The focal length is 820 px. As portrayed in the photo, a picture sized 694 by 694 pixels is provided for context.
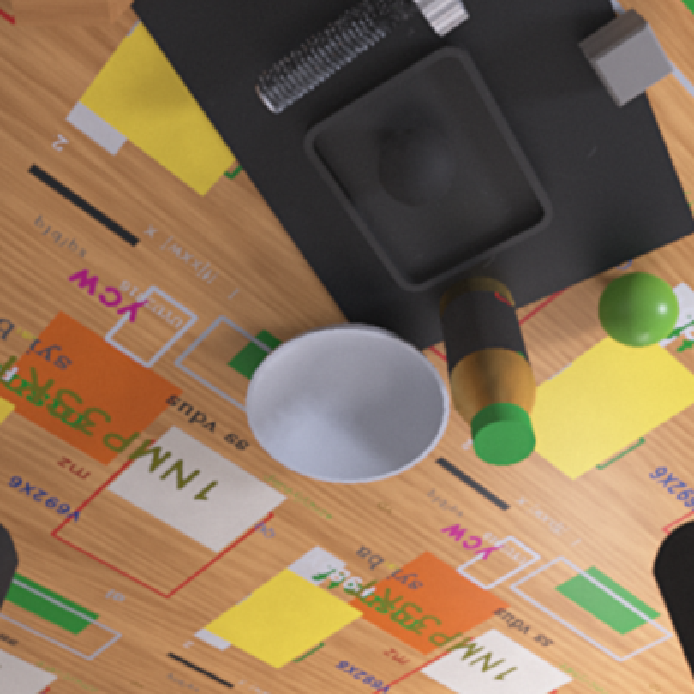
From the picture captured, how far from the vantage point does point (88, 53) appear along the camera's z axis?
0.40 m

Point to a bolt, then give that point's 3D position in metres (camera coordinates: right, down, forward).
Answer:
(369,21), at (0.010, -0.146, 0.362)

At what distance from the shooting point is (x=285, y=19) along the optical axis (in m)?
0.39

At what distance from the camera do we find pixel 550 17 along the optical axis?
0.39 meters

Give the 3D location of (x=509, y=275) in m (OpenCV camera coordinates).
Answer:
(0.095, -0.042, 0.479)

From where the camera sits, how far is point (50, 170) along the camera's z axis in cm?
44.3

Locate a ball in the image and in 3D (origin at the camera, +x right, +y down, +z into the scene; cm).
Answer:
[638,309], at (15.7, -2.1, 44.6)

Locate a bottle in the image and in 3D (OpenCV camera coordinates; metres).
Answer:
(489,369), at (0.071, 0.011, 0.413)

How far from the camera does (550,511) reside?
0.60 m

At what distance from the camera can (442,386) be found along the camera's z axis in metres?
0.48

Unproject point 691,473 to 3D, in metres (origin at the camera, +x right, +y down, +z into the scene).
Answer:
(0.236, 0.087, 0.574)

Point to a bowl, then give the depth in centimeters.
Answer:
(347,403), 53.4 centimeters

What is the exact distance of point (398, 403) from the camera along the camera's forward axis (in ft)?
1.74

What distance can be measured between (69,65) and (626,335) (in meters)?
0.33

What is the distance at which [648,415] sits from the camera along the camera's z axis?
54.3cm
